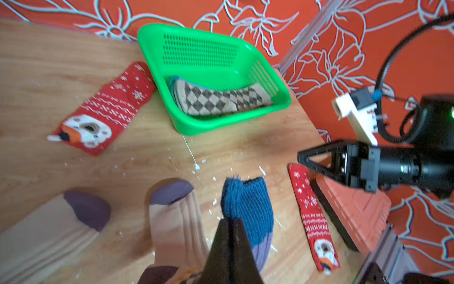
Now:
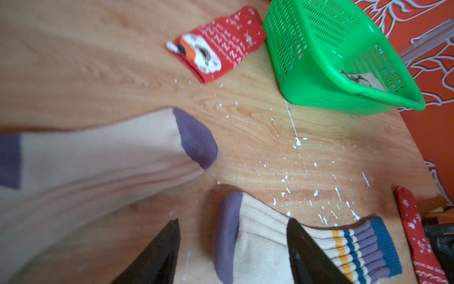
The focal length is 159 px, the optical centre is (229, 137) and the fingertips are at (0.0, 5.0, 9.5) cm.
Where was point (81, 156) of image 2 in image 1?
out of view
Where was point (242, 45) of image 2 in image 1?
[130, 105]
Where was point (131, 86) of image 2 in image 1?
[18, 188]
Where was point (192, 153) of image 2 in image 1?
[88, 222]
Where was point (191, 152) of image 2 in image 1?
[87, 221]
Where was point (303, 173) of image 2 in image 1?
[203, 190]
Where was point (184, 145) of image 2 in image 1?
[80, 219]
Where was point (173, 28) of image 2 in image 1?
[55, 114]
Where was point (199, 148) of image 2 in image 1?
[94, 216]
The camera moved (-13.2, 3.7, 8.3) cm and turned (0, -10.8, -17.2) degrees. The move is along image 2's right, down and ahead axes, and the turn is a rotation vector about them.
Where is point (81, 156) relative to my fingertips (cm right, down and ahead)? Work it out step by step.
Match in image 1: out of view, so can't triangulate
Estimated depth ≈ 13.2 cm
Right of the camera = (x - centre x) * depth / focal length = (81 - 229) * 13.2 / 159 = -12.3 cm
Down from the camera = (y - centre y) * depth / focal length = (156 - 137) * 13.2 / 159 = 1.6 cm
From the fingertips = (right, down, depth) - fingertips = (-12.3, 1.6, 13.2) - (0.0, 5.0, 9.5) = (-12.3, -3.4, 3.7) cm
Between the fingers? no
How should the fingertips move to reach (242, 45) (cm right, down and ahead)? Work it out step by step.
Match in image 1: (130, 105)
Lens distortion: small
With the camera's turn undone = (130, 105) rotated by (0, 10.8, 17.2) degrees = (179, 86)
Shift in x = 179 - 242 = -63 px
Pixels from centre = 179 - 229 = -50 px
Depth = (focal length * move right - pixels from centre * move ahead) / shift = (159 * (-13.2) - (-50) * 8.3) / (-63) = (-2098.8 - (-415)) / (-63) = -1683.8 / (-63) = 26.7 cm
Right of the camera ≈ 2.2 cm
Down from the camera ≈ -14.5 cm
From the fingertips = (right, down, depth) - fingertips = (2.2, -14.5, 26.7) - (0.0, 5.0, 9.5) = (2.2, -19.5, 17.2) cm
Between the fingers? no
